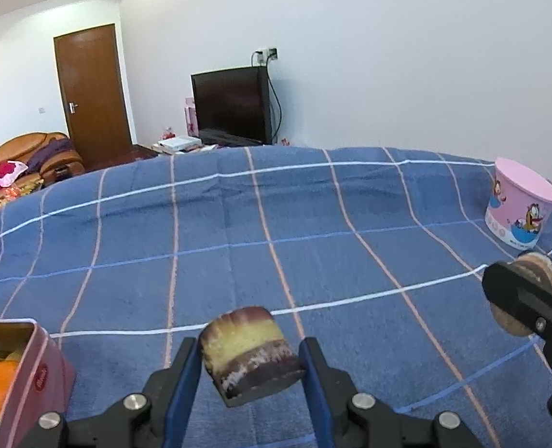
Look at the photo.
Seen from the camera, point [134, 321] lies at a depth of 19 centimeters.
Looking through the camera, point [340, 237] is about 28 centimeters away.
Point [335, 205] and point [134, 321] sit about 23 centimeters from each other.
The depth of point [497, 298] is 10 centimeters.
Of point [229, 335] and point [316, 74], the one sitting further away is point [316, 74].
